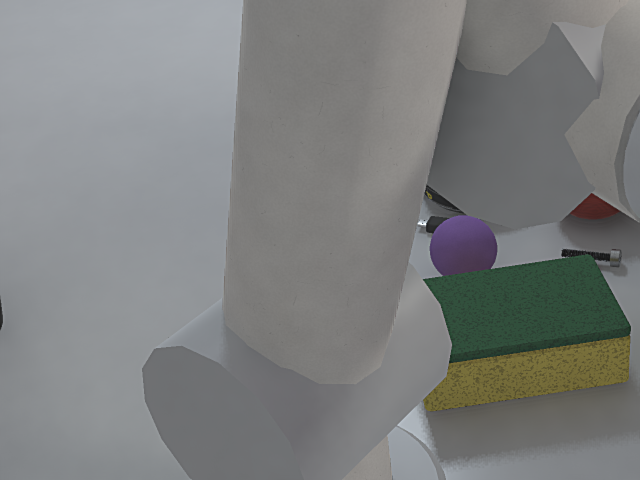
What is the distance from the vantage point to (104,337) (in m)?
0.696

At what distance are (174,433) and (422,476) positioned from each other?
4.86 inches

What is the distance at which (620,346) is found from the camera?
586 millimetres

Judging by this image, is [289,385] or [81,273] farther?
[81,273]

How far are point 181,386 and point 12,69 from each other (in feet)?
2.427

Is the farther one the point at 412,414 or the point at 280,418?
the point at 412,414

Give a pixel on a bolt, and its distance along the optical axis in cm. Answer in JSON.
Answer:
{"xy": [598, 256], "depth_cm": 69.4}

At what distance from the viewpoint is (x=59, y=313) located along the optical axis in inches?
28.54

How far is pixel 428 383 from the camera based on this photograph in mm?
474

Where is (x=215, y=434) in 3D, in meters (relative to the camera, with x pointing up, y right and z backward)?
(-0.079, -0.043, -0.443)

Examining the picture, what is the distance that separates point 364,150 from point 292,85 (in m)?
0.031

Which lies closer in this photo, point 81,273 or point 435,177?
point 435,177

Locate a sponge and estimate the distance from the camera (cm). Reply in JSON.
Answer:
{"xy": [529, 332], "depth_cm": 58.7}

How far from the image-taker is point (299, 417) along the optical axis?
0.413m

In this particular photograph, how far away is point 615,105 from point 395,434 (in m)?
0.250

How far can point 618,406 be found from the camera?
58.7 centimetres

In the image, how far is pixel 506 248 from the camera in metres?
0.726

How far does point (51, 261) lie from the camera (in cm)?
78.1

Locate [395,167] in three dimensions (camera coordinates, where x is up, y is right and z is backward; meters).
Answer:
(0.024, 0.025, -0.354)
